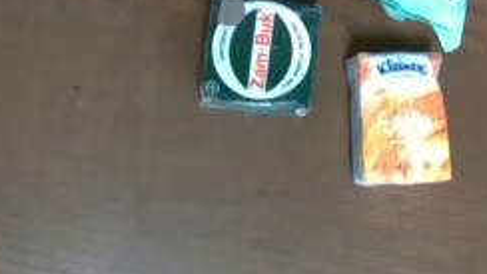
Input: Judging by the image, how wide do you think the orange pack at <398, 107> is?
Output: about 5.1 centimeters
